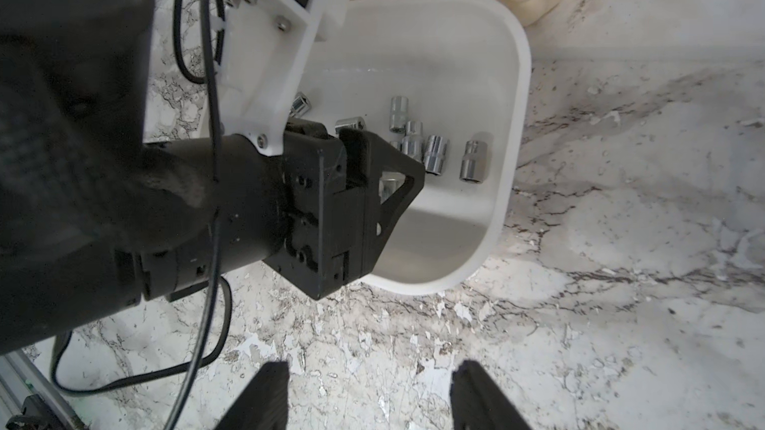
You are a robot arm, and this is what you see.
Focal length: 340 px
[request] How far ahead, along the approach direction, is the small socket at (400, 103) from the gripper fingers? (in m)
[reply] 0.200 m from the fingertips.
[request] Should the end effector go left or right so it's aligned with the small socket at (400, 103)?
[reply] right
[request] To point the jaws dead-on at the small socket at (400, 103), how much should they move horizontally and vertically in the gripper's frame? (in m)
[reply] It's 0.029 m right and 0.027 m up in the gripper's frame.
